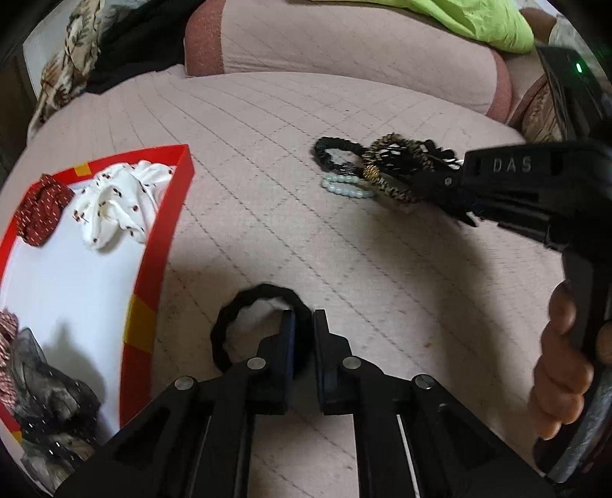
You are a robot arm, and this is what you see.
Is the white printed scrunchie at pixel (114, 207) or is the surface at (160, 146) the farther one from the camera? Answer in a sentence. The surface at (160, 146) sits farther back.
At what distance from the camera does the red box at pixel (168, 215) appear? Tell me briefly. Around 0.136 metres.
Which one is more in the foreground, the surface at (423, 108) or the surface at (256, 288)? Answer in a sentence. I'd say the surface at (256, 288).
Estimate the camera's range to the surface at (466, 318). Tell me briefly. Depth: 0.139 metres.
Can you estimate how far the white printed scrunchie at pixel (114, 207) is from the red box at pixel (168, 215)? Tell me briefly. Roughly 0.039 metres in a straight line.
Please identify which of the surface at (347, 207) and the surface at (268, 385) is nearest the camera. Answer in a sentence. That's the surface at (268, 385).
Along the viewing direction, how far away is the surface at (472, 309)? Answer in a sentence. The surface at (472, 309) sits about 0.143 metres away.
